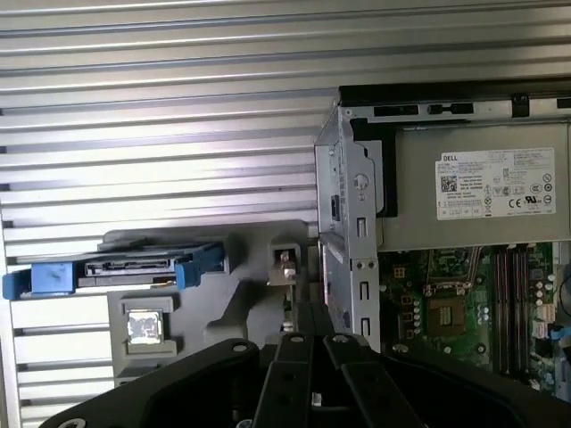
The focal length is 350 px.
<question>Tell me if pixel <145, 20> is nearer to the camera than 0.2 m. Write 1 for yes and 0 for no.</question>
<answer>0</answer>
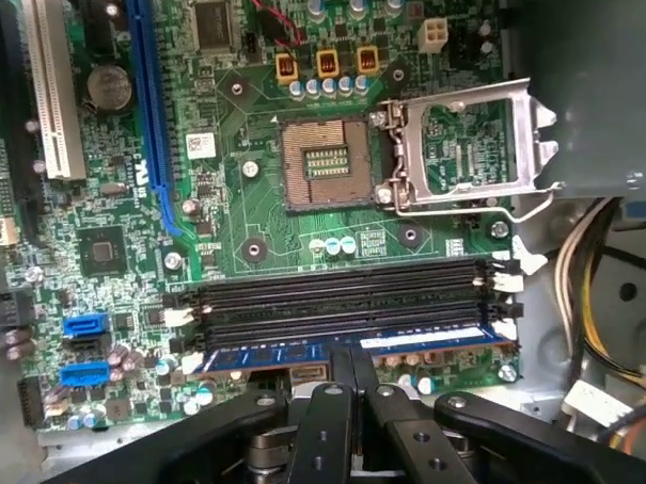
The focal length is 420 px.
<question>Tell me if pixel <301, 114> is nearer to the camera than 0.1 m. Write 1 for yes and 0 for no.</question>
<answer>0</answer>
